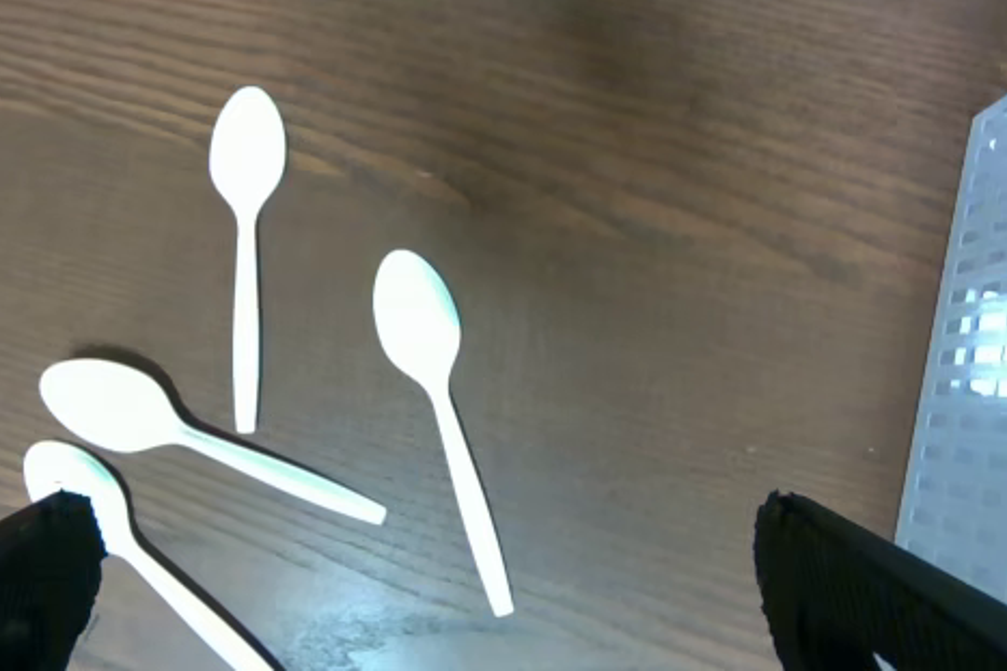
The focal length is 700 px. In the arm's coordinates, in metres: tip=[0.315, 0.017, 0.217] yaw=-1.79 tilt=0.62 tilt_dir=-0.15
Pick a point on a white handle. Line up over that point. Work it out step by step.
White handle: pixel (468, 490)
Spot straight below the gripper: (443, 440)
Gap right in the image ≈ 0.012 m
Gap up in the image ≈ -0.022 m
Image right, in the arm's axes = (cos(yaw), sin(yaw)) = (cos(-1.79), sin(-1.79)) = (-0.217, -0.976)
Image up, in the arm's axes = (-sin(yaw), cos(yaw)) = (0.976, -0.217)
Move = gap right × image right + gap up × image up = 0.012 × (-0.217, -0.976) + (-0.022) × (0.976, -0.217) = (-0.024, -0.007) m
Goal = tip + move = (0.315, 0.017) + (-0.024, -0.007) = (0.291, 0.010) m
Distance to move = √((-0.024)² + (-0.007)²) = 0.025 m
Already lined up (within 0.02 m)? 0.025 ≥ 0.02, so no
